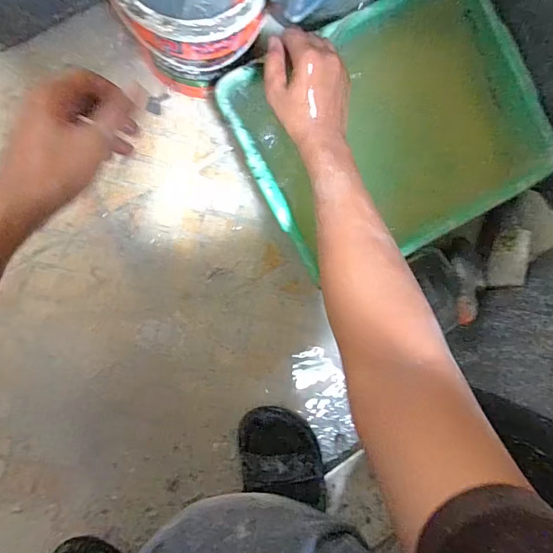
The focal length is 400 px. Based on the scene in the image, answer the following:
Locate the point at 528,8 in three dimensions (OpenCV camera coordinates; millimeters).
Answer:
(319, -339, 504)

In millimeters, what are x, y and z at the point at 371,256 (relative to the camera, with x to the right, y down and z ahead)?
(88, -19, 373)

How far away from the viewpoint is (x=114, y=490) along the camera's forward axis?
0.607m

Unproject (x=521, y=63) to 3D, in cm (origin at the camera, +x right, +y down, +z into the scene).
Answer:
(33.1, -28.9, 54.1)

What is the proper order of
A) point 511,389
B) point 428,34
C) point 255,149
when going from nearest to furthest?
point 511,389 → point 255,149 → point 428,34

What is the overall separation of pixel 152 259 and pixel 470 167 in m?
0.510

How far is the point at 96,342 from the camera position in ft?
2.000

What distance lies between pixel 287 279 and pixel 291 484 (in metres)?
0.294

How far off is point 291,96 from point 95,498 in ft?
2.032

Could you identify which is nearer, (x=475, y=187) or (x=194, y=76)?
(x=194, y=76)

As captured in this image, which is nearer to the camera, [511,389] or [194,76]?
[511,389]

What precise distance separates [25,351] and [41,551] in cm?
28.6

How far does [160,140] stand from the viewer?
1.995 ft

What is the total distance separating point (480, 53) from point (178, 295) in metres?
0.559

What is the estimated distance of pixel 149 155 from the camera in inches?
23.91

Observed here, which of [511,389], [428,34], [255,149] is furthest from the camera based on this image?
[428,34]

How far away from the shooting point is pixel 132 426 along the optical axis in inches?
24.14

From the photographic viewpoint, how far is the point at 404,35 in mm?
579

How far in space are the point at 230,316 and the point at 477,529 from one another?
45.8 centimetres

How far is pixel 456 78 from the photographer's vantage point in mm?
589

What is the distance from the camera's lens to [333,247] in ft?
1.279

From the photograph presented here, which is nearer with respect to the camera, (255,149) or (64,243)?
(255,149)

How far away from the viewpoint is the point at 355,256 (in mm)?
377
